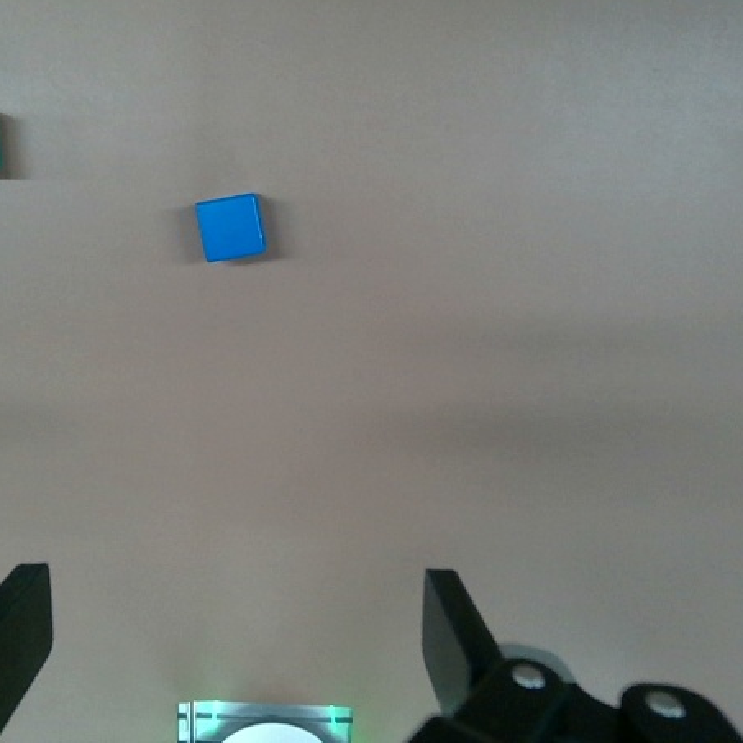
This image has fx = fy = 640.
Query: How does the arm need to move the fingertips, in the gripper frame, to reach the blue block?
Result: Left: 3cm, up: 12cm and forward: 37cm.
